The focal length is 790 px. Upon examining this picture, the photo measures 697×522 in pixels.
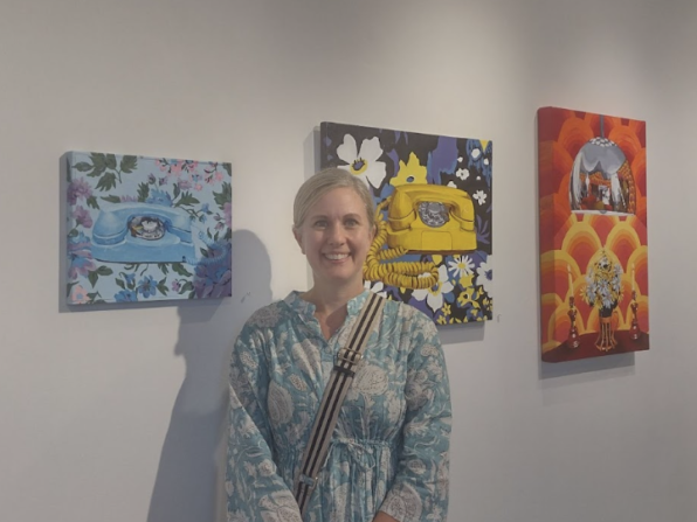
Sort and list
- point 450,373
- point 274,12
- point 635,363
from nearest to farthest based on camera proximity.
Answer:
point 274,12 < point 450,373 < point 635,363

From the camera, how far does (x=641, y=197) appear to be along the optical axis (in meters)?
2.75

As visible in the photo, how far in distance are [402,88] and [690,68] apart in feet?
4.84

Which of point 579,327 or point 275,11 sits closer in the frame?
point 275,11

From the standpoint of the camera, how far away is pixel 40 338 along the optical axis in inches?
62.6

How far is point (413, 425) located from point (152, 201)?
0.74 meters

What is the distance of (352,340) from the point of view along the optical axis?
1.70m

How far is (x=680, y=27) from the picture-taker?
298 cm

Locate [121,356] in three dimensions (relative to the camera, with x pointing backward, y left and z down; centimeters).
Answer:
(-169, 49, 20)

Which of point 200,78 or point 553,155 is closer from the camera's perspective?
point 200,78

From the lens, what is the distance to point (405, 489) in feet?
5.47

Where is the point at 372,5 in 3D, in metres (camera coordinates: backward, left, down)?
(-2.11, -0.07, -0.70)

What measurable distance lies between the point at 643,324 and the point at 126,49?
198 centimetres

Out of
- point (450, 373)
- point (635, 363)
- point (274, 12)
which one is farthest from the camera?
point (635, 363)

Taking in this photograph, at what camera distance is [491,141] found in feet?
7.72

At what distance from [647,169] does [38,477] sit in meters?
2.25

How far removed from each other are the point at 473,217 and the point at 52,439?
49.5 inches

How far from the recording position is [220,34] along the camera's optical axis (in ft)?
5.98

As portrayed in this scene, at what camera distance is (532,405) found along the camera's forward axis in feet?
8.16

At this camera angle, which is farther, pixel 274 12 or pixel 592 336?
pixel 592 336

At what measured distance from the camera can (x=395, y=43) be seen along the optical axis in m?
2.17

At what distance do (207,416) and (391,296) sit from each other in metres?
0.59

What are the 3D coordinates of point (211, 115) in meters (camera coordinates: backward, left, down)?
(-1.81, 0.32, -0.34)
